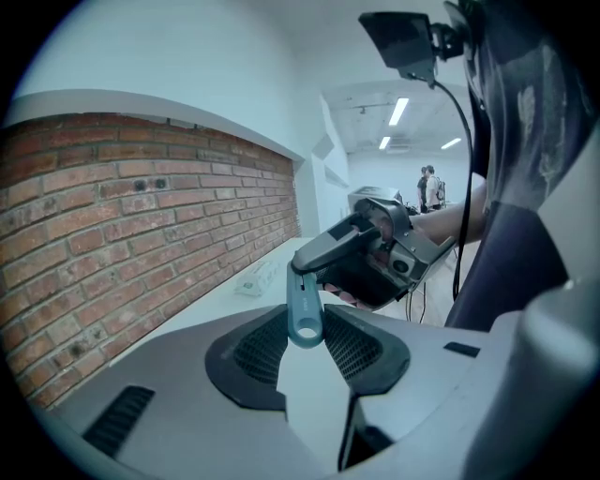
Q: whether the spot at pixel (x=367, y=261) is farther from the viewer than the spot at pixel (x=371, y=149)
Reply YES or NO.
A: NO
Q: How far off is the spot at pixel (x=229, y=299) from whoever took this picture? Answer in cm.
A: 43.6
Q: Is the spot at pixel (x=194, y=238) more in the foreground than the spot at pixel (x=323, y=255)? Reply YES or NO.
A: NO
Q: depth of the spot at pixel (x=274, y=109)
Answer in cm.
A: 68.0
